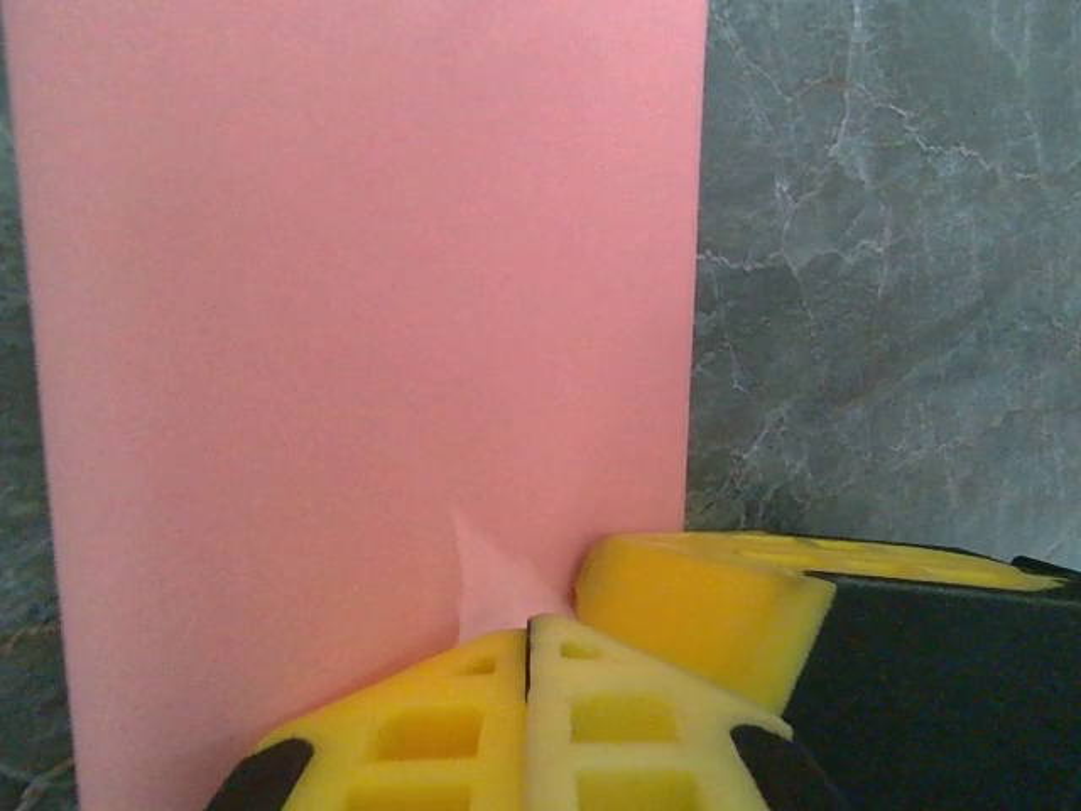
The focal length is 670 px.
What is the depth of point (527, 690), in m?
0.07
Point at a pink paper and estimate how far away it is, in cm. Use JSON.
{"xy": [362, 249], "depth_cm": 8.0}
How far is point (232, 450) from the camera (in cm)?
7.4
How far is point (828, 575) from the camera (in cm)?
8.1
